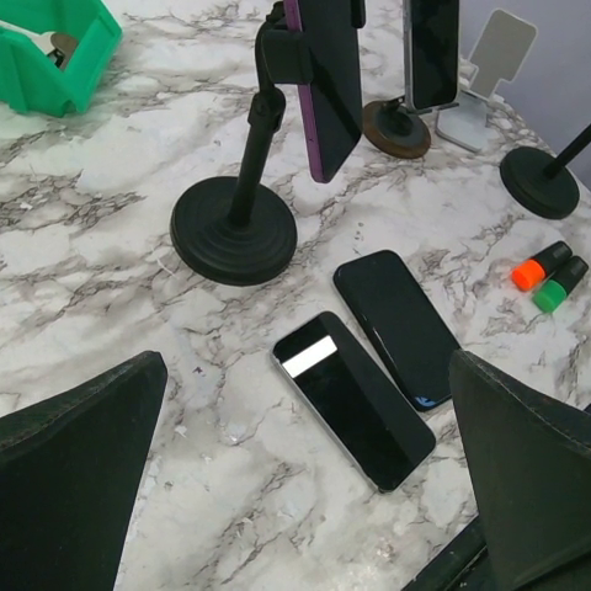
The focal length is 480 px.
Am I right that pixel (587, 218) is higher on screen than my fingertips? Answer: Yes.
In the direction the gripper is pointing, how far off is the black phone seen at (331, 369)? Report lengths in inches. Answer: That'd be 5 in.
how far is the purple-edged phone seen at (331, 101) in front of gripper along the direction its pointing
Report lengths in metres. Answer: 0.19 m along the approach axis.
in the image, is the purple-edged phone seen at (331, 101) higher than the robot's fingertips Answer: Yes.
